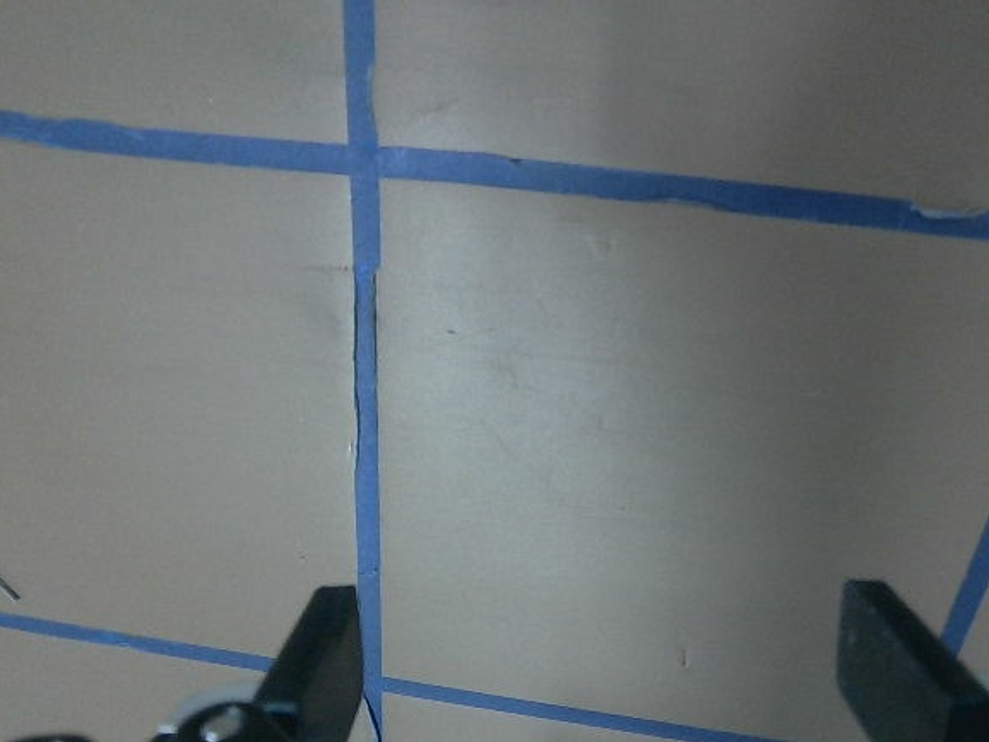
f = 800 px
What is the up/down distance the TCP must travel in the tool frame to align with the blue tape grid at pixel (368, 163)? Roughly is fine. 10 cm up
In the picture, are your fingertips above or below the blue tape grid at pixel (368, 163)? below
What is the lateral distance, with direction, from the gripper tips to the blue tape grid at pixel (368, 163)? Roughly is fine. 7 cm left
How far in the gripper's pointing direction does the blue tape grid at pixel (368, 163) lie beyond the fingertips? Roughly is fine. 13 cm
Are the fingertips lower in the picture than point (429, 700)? no
